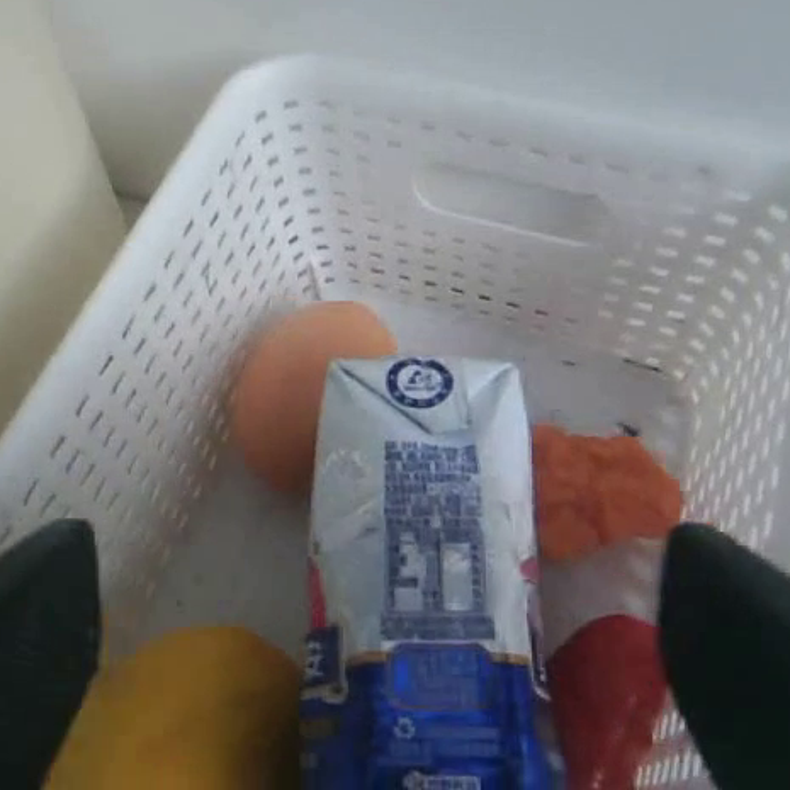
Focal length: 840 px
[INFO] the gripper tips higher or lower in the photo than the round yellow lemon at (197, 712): higher
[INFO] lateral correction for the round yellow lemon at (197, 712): left
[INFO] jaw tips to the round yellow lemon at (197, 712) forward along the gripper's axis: 3.3 centimeters
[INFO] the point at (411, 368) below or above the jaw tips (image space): above
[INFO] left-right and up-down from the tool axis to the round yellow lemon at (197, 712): 3.7 centimeters left / 5.4 centimeters down
